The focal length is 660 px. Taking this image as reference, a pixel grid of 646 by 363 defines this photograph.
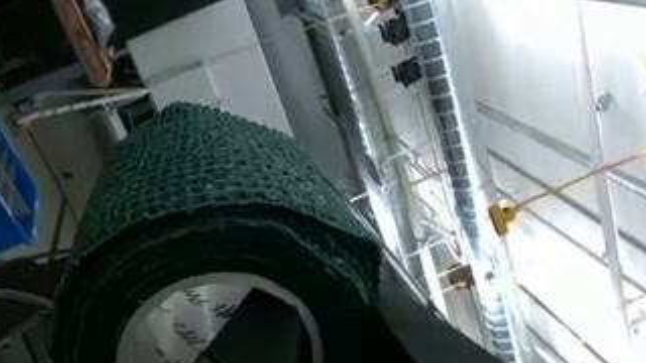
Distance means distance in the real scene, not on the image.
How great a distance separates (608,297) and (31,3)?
3746 mm

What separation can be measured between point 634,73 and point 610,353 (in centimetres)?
204.2

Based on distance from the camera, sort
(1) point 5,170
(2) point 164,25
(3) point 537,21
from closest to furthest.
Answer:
(1) point 5,170, (3) point 537,21, (2) point 164,25

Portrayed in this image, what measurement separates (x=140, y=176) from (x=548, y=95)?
4029 millimetres

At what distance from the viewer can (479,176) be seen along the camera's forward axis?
4.908m

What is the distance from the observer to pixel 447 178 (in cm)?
504.4

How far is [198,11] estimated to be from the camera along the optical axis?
15.481 ft

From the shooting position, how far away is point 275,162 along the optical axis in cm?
10.9

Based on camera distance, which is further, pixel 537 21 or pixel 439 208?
pixel 439 208

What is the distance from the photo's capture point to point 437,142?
16.226 feet

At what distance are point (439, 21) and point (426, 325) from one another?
474.0 centimetres

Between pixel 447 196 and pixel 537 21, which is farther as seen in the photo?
pixel 447 196

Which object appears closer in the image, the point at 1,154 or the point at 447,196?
the point at 1,154

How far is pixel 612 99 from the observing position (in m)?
3.374

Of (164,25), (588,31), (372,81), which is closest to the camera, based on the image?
(588,31)

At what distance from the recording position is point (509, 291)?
200.73 inches

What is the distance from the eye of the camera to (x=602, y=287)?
160.42 inches

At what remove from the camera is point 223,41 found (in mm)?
4873

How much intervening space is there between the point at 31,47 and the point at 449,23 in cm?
277.9

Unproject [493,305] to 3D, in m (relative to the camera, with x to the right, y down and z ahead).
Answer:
(1.308, 0.965, 5.178)

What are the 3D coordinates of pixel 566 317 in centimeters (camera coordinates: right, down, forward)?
(165.7, 93.8, 461.5)

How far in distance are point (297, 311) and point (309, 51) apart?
534.3 centimetres

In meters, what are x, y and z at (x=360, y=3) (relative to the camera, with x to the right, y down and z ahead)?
(0.269, -1.350, 4.994)
